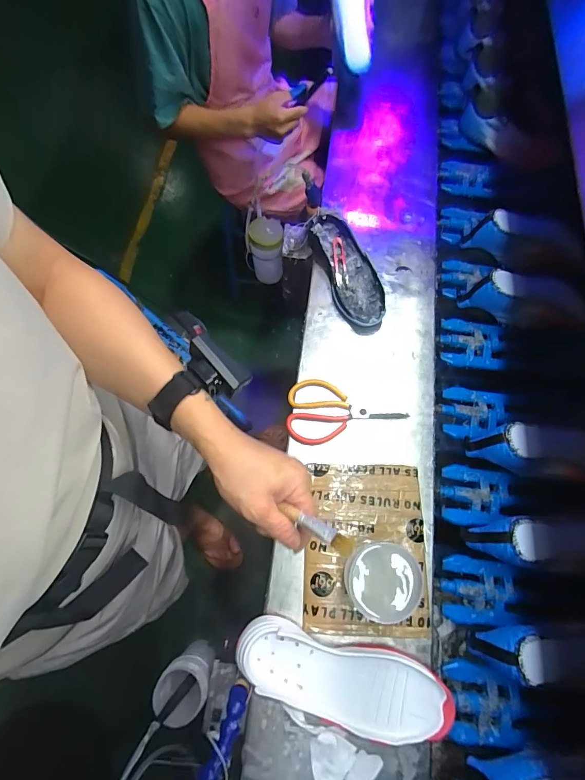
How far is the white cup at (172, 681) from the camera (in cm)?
58.1
